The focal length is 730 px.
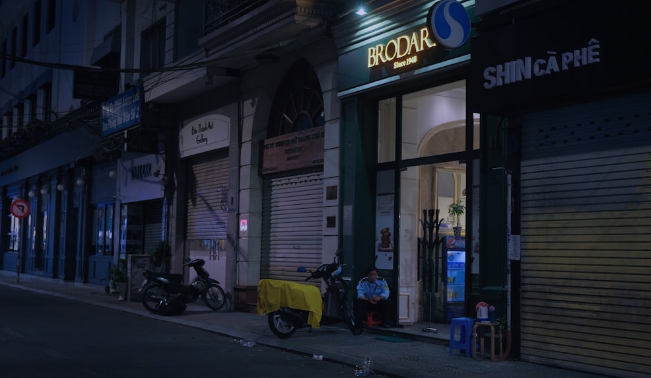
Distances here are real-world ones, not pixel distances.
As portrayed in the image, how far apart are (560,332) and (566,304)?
1.35ft

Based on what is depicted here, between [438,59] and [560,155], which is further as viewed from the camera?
[438,59]

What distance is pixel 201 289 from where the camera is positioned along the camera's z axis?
58.4 ft

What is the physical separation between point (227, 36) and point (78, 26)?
1608 centimetres

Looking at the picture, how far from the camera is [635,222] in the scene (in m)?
9.32

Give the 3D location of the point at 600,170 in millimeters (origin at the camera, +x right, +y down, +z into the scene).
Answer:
(3703, -245, 9835)

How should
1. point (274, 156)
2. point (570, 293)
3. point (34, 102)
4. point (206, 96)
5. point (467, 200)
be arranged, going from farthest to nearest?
point (34, 102) > point (206, 96) > point (274, 156) > point (467, 200) > point (570, 293)

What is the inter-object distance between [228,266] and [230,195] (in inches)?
72.2

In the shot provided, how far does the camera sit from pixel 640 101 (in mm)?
9422

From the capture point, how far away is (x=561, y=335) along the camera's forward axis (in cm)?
1013

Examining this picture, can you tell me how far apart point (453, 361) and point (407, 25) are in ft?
19.8

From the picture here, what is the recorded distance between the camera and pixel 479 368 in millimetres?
10012

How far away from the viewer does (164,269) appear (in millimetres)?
21585

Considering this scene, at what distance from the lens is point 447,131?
13.7m

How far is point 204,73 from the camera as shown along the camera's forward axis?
18.8m

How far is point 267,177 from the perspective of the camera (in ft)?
60.0

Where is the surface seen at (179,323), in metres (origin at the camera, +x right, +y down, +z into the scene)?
(-3.13, 2.88, 15.63)

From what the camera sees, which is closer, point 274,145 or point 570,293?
point 570,293

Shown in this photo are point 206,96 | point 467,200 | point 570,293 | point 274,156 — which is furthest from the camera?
point 206,96

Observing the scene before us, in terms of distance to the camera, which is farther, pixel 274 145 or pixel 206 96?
pixel 206 96

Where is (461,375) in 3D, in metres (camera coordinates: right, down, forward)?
(1.78, 2.43, 9.53)

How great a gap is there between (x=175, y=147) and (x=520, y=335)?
14498mm

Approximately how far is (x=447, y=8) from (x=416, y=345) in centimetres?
550
